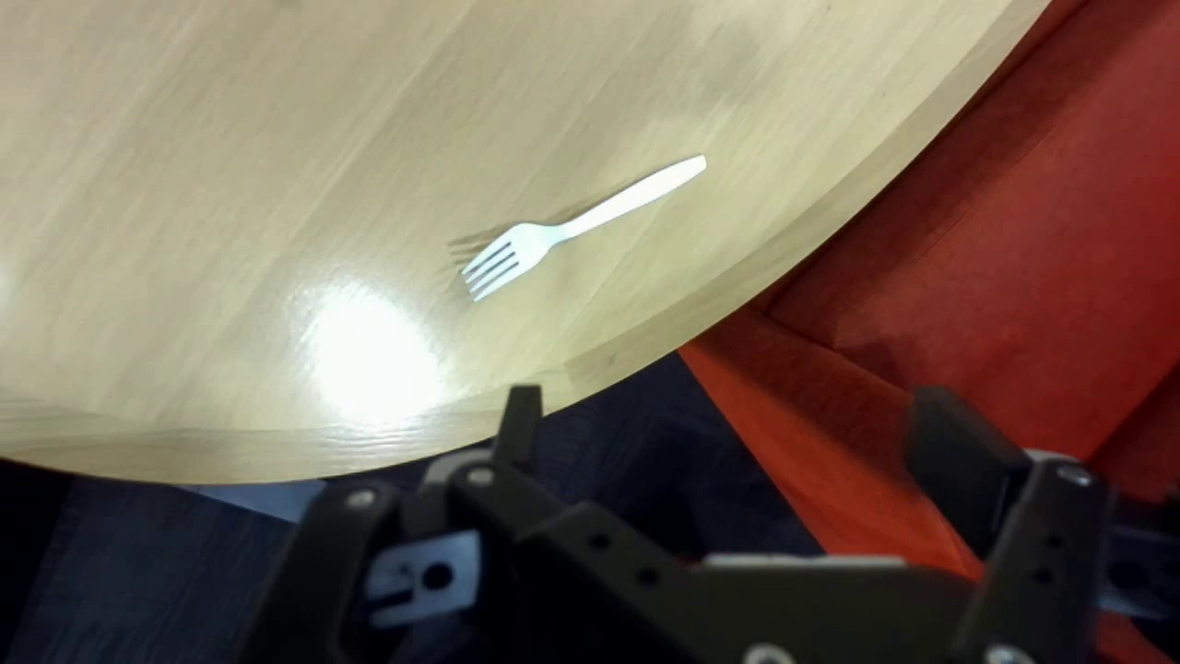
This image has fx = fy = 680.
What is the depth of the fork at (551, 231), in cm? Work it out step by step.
Physical size ≈ 12.8 cm
Edge pixels: (465, 281), (661, 169)
Apparent size = √((661 − 465)² + (281 − 169)²) = 226 px
Depth = focal length × physical size ÷ apparent size = 680 × 12.8 ÷ 226 = 38.5 cm
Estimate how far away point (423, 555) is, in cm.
11.1
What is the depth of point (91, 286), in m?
0.291
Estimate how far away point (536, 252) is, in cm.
37.1
